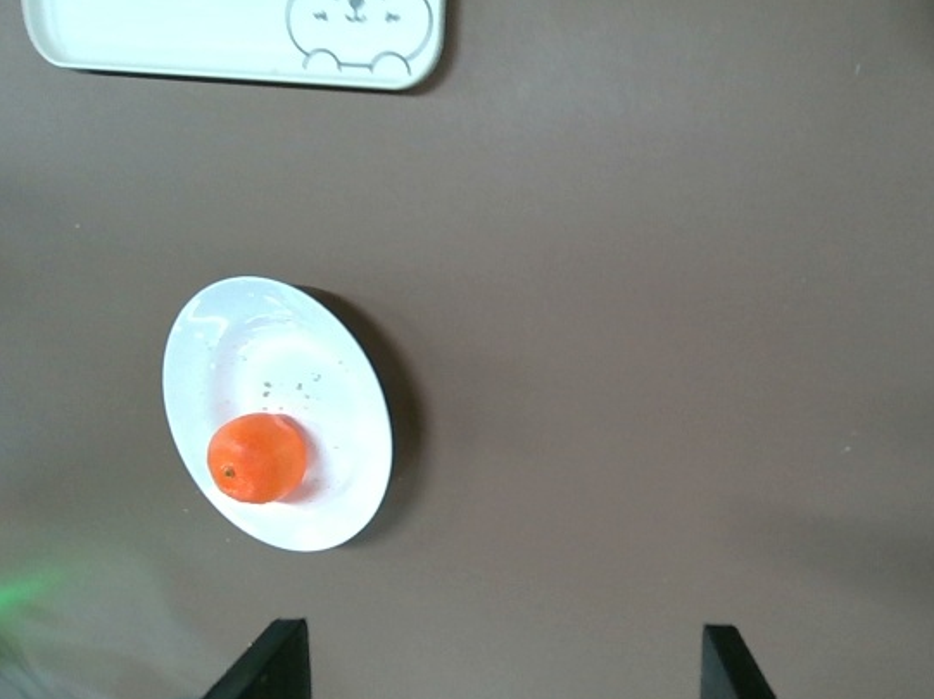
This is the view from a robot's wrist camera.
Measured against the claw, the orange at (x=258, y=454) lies left.
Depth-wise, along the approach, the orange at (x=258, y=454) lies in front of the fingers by 34.2 centimetres.
